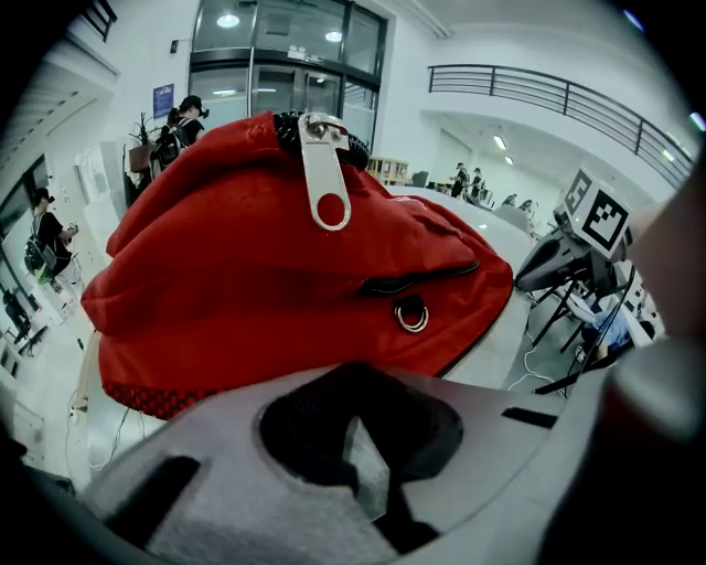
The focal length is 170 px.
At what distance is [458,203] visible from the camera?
692mm

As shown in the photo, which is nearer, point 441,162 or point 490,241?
point 490,241

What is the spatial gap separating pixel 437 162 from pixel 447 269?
229.03 inches

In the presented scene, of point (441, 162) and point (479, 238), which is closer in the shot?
point (479, 238)

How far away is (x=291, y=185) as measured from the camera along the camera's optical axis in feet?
0.222

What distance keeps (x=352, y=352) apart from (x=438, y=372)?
0.217ft

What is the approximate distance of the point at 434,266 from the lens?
11.6 cm

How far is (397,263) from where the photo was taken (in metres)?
0.093

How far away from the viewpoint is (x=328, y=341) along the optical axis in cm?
8.5

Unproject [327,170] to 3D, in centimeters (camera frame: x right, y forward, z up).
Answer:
(-1.2, 6.7, 5.0)

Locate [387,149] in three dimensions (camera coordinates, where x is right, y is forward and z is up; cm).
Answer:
(77.3, 310.5, 295.1)

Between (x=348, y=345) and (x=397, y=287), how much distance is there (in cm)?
4.8

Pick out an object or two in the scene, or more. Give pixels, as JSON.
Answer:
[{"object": "red fabric", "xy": [243, 275]}]

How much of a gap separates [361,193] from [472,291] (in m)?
0.160

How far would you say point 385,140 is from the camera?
115.91 inches

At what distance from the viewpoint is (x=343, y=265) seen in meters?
0.069

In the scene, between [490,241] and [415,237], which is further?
[490,241]

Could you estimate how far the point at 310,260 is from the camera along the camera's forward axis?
61 millimetres
